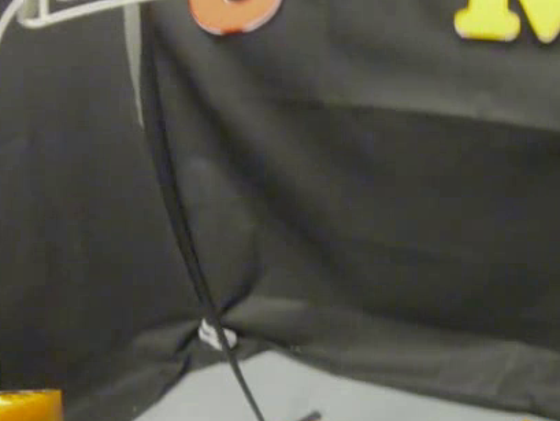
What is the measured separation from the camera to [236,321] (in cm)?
127.7

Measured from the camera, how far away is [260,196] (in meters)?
1.120

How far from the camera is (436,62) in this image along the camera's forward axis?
0.739 m

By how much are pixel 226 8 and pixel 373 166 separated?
52.8 centimetres

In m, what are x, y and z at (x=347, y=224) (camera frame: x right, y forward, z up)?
(0.156, 1.019, -0.036)

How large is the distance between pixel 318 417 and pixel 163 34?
1279mm

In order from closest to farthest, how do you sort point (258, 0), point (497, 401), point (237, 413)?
point (258, 0), point (497, 401), point (237, 413)

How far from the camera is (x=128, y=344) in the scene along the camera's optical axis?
52.56 inches

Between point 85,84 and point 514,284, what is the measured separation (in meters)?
1.141

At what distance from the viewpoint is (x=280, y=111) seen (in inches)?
37.80

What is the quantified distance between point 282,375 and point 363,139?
926 mm

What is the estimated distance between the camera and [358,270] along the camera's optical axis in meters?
1.082

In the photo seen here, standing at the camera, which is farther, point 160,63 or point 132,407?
point 132,407

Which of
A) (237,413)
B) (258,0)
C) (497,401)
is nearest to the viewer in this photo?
(258,0)

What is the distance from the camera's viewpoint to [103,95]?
943 mm

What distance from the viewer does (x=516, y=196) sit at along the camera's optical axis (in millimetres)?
789

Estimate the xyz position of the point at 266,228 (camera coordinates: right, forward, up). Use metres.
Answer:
(-0.037, 1.168, -0.052)

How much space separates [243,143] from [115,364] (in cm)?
95.0

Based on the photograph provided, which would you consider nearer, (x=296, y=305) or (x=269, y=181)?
(x=269, y=181)

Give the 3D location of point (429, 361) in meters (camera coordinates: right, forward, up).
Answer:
(0.417, 1.149, -0.497)

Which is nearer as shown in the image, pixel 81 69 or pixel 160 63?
pixel 81 69

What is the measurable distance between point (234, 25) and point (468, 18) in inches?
19.56

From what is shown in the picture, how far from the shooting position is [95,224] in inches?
43.73
